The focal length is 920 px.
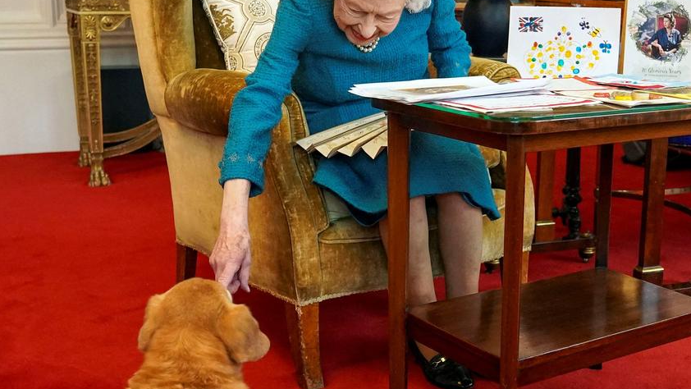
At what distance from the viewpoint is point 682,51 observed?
231 cm

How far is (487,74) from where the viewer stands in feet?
8.11

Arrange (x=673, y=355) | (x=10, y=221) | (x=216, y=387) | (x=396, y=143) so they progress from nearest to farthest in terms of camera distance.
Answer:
(x=216, y=387) < (x=396, y=143) < (x=673, y=355) < (x=10, y=221)

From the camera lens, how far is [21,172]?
459 centimetres

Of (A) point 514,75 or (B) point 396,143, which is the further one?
(A) point 514,75

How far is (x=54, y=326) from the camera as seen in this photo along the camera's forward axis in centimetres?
264

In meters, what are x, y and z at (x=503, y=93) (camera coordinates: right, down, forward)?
(0.32, -0.20, 1.82)

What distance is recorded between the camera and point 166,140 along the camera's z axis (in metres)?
2.67

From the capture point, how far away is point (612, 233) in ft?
11.8

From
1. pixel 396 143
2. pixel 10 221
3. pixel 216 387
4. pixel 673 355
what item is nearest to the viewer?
pixel 216 387

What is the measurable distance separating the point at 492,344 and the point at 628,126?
49 centimetres

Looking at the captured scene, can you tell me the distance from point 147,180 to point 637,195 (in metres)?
2.34

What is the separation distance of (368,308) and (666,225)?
1561mm

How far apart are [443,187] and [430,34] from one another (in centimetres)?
47

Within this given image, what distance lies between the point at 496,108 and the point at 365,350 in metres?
1.03

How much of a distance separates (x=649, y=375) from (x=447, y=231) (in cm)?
65

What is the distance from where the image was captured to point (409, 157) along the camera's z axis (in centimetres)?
206

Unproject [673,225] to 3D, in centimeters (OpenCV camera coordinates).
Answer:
(134, 13, 370)

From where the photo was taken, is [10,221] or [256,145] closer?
[256,145]

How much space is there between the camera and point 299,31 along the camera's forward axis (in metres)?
2.08

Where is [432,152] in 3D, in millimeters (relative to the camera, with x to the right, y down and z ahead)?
(201, -97, 2107)

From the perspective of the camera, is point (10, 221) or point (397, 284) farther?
point (10, 221)

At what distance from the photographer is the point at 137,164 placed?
4.82 meters
